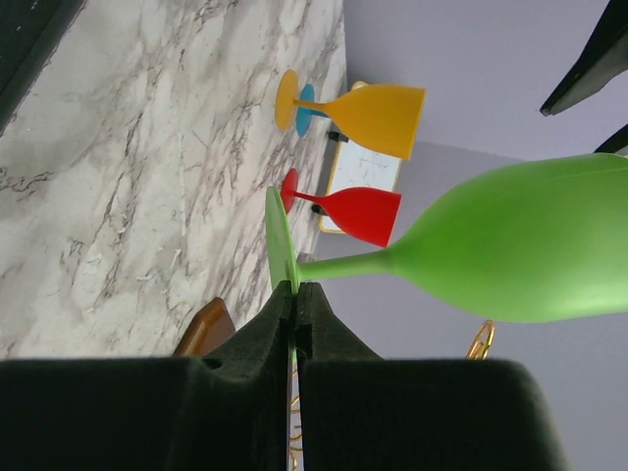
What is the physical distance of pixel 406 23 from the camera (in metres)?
0.660

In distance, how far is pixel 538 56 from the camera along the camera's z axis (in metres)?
0.642

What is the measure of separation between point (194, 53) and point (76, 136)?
121 millimetres

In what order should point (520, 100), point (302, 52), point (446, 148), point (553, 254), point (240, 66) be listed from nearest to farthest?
point (553, 254) → point (240, 66) → point (302, 52) → point (520, 100) → point (446, 148)

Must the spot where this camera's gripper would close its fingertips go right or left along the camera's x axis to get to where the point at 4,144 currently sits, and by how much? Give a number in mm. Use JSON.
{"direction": "left", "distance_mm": 131}

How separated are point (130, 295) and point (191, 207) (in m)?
0.091

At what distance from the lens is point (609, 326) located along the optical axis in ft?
2.558

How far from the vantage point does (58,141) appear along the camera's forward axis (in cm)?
19.4

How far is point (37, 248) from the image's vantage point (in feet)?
0.652

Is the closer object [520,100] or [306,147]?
[306,147]

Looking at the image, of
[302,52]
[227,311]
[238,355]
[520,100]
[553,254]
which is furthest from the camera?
[520,100]

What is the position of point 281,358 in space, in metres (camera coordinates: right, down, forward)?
(-0.007, 0.024, 0.075)

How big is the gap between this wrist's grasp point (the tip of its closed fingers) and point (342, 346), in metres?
0.068

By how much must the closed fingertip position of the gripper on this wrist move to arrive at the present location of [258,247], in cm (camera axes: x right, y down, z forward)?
(-7.1, -0.4, 37.7)

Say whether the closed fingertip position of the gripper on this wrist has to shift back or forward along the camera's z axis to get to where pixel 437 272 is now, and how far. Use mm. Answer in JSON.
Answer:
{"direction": "forward", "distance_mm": 21}

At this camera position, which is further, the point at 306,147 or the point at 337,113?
the point at 306,147

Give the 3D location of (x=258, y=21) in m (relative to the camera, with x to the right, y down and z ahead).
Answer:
(-0.054, -0.205, 0.363)

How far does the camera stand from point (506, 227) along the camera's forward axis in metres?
0.160

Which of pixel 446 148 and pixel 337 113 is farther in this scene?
pixel 446 148

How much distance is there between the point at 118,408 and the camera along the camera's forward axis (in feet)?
0.104

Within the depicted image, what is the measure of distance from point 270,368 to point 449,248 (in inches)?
4.74

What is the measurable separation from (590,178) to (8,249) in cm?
26.8

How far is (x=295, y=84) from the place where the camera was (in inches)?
19.64

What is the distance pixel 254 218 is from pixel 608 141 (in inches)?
14.52

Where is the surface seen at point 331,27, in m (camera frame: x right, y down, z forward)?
(0.023, -0.321, 0.587)

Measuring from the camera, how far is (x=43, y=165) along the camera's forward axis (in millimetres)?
190

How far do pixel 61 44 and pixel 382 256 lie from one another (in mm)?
183
